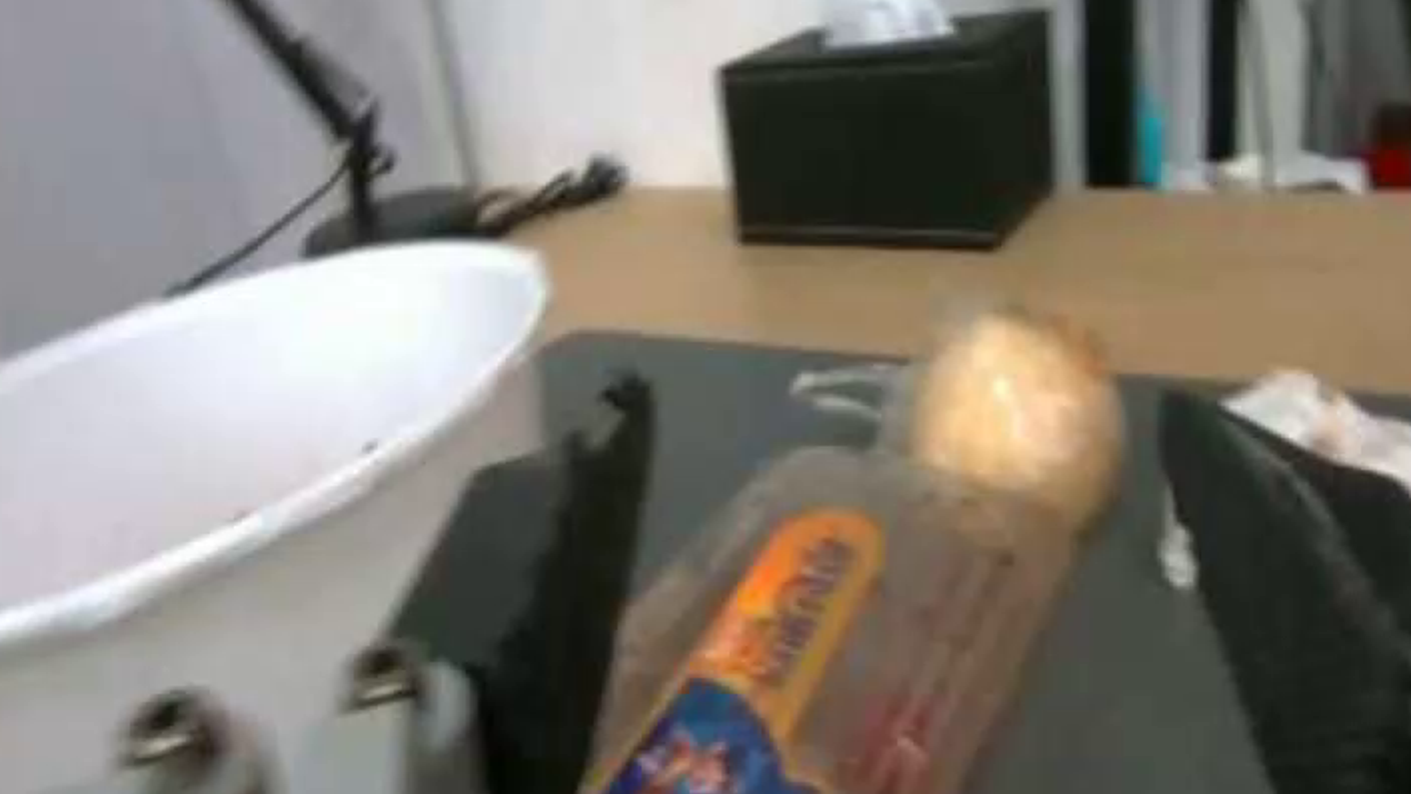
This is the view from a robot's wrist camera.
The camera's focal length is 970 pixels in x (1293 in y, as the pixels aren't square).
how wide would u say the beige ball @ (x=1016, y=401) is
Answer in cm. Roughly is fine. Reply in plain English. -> Roughly 7 cm.
